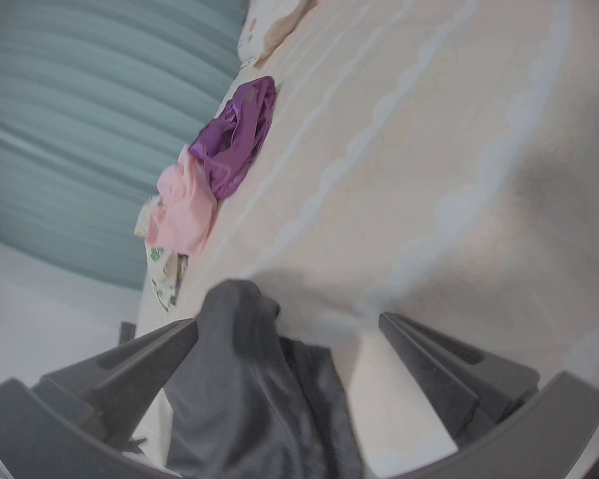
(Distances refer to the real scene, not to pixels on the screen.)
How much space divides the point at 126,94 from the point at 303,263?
1.706 meters

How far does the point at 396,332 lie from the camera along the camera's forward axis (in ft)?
0.239

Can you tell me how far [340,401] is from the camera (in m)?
0.080

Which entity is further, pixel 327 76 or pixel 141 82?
pixel 141 82

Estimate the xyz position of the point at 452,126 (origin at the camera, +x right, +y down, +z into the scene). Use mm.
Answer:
(79, -54, 77)

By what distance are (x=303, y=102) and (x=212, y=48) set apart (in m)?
1.429

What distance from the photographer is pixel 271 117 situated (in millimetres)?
246

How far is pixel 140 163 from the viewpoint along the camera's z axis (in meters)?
1.233

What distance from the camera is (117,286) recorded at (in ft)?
6.596

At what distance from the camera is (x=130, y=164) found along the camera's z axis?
1190 mm

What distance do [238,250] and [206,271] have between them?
0.301 feet

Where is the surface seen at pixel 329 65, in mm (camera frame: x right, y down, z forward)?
(38, -196, 178)

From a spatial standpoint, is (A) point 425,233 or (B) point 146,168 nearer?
(A) point 425,233

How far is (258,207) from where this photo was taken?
7.85 inches

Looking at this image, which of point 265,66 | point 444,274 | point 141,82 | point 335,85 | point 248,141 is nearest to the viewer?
point 444,274

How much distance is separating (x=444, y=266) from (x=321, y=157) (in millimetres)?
115

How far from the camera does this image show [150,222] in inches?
12.90

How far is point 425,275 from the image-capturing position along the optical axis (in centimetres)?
7.7

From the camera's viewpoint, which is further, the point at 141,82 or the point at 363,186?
the point at 141,82

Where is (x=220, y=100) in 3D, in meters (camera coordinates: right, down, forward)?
(-0.562, -1.008, 1.174)

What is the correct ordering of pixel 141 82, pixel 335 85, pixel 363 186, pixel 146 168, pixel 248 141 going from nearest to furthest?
pixel 363 186 < pixel 335 85 < pixel 248 141 < pixel 141 82 < pixel 146 168
